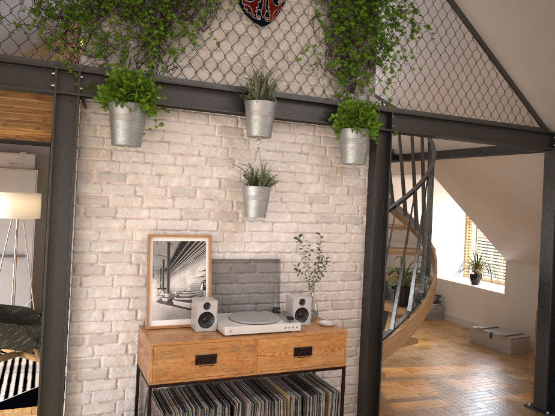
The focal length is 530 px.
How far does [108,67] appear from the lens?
318 centimetres

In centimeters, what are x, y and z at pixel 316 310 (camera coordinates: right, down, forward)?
(27, 70, 369)

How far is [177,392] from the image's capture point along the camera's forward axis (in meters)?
3.37

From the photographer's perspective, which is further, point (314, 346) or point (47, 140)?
point (47, 140)

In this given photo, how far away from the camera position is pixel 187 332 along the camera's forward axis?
10.7 ft

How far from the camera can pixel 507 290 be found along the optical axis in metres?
7.32

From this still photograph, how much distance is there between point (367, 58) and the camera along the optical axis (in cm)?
386

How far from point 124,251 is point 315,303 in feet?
4.35

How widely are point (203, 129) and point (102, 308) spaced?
4.26ft

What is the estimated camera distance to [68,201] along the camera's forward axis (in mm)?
3175

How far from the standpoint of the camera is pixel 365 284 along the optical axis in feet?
13.2

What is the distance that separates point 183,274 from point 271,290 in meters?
0.65

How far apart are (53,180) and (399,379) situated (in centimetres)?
398

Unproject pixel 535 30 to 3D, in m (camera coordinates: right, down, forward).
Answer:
(1.95, -1.35, 3.97)

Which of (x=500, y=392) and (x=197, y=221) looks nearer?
(x=197, y=221)

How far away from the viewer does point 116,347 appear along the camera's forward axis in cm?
336

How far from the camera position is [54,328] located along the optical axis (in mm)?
3175

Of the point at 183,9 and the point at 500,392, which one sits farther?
the point at 500,392

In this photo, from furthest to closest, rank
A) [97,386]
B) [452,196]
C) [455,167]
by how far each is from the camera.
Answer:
[452,196], [455,167], [97,386]

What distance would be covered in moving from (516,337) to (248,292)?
4.48m

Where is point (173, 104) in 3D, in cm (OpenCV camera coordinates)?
(-65, -65, 334)

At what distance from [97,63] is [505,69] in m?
3.31

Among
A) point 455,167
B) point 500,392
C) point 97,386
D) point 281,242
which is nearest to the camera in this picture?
point 97,386
